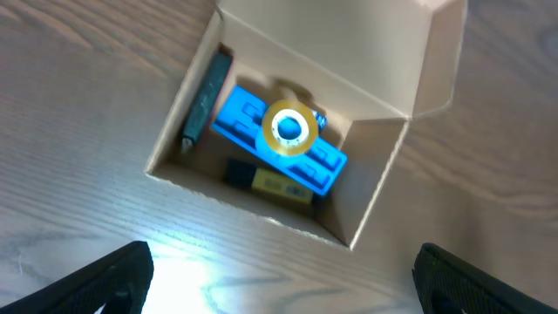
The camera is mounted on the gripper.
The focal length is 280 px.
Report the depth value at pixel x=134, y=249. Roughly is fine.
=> 3 inches.
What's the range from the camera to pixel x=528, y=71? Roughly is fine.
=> 16 inches.
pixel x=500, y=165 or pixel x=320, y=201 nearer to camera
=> Pixel x=320, y=201.
